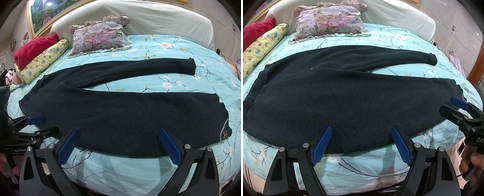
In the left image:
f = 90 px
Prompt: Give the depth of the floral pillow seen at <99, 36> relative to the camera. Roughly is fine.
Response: 45 cm

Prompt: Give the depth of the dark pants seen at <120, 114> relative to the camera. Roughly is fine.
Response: 15 cm

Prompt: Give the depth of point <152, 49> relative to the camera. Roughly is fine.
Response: 39 cm

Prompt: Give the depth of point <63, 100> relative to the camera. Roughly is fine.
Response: 22 cm

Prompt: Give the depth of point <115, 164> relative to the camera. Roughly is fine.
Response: 10 cm

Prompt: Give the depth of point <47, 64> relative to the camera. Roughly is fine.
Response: 51 cm

